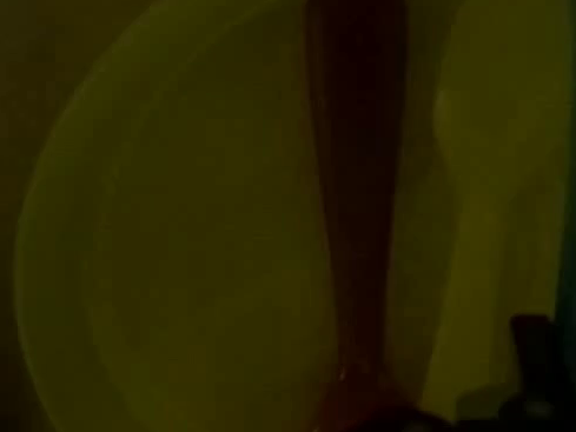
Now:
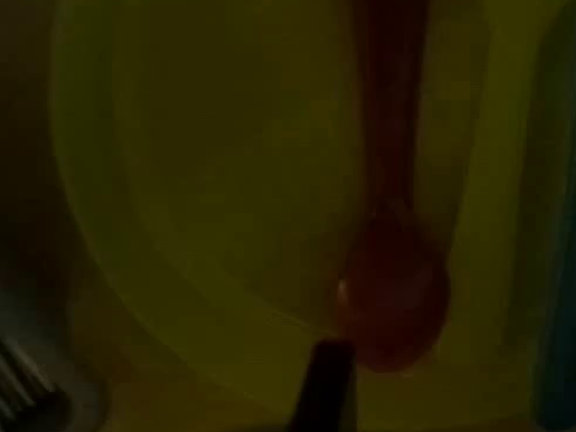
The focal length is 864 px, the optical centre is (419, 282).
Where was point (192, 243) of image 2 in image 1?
[160, 403]
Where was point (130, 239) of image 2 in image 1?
[95, 407]
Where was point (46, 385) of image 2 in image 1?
out of view
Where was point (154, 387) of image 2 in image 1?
out of view
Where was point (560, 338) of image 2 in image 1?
out of view
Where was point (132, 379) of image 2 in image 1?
out of view
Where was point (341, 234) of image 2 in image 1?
[311, 387]
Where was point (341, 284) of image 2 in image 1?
out of view
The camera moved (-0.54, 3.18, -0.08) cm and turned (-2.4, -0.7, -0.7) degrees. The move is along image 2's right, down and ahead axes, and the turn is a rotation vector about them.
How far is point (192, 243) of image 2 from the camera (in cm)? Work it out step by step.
Match in image 1: (160, 403)
Lens distortion: small
With the camera's turn undone = (160, 403) rotated by (2.4, 0.7, 0.7) degrees = (171, 363)
Disparity in y = 363 - 243 = 120 px
Pixels from centre = 363 - 282 = 81 px
Depth = (focal length · move down - pixels from centre · move ahead) / disparity = (864 · 3.18 - 81 · (-0.08)) / 120 = (2747.52 - (-6.48)) / 120 = 2754 / 120 = 22.9 cm
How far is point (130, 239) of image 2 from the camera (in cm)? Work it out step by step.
Match in image 1: (95, 407)
Lens distortion: small
With the camera's turn undone = (95, 407) rotated by (2.4, 0.7, 0.7) degrees = (107, 366)
Disparity in y = 366 - 239 = 127 px
Pixels from centre = 366 - 282 = 84 px
Depth = (focal length · move down - pixels from centre · move ahead) / disparity = (864 · 3.18 - 84 · (-0.08)) / 127 = (2747.52 - (-6.72)) / 127 = 2754.24 / 127 = 21.7 cm
